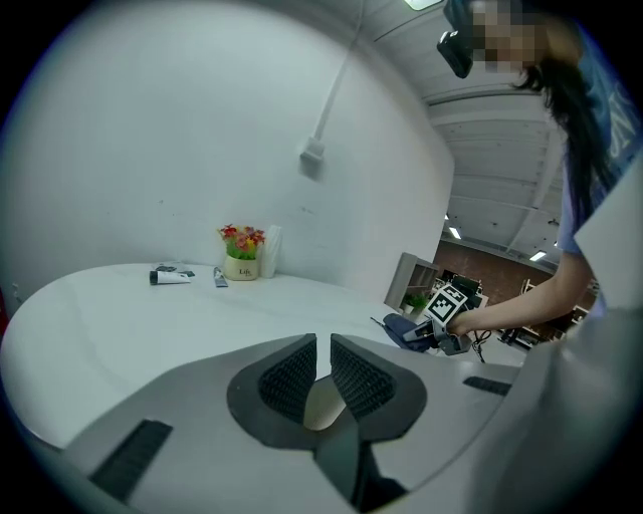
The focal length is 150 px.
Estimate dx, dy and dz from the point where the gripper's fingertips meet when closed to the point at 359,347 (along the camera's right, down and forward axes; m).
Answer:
(0.015, 0.001, -0.025)

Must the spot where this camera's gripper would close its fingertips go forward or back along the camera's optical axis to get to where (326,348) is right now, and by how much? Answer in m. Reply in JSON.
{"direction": "forward", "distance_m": 0.199}

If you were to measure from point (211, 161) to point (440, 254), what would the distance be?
18.954 feet

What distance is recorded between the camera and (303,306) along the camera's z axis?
47.2 centimetres

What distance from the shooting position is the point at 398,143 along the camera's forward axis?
2.777ft

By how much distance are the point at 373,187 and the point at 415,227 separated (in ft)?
2.202

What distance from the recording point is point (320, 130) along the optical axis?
581mm

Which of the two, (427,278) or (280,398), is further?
(427,278)

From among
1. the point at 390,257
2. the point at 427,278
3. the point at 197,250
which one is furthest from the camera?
the point at 427,278

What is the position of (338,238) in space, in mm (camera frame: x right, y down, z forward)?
(84, -118, 817)

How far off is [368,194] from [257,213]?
627 millimetres

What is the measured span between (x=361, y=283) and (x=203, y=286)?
2.972 feet

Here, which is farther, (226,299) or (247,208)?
(247,208)

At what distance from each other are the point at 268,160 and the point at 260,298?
1.735 ft

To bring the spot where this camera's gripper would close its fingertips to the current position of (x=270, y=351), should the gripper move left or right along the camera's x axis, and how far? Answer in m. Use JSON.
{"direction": "left", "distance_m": 0.038}

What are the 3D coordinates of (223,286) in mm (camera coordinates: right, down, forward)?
(-312, 84, 426)

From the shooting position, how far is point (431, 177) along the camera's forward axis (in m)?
1.189

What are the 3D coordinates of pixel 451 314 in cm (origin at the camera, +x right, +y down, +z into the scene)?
(28.8, 12.2, 26.8)

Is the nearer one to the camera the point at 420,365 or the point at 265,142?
the point at 420,365

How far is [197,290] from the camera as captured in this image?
1.165 ft

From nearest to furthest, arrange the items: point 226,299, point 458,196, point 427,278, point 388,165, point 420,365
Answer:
1. point 420,365
2. point 226,299
3. point 388,165
4. point 427,278
5. point 458,196

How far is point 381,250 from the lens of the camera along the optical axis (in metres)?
1.047

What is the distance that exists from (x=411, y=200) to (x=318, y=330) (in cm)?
122.2

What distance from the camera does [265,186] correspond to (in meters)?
0.555

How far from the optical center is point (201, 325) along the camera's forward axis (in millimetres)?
253

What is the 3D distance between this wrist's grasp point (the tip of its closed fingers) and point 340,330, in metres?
0.320

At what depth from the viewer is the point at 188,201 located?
42.4 cm
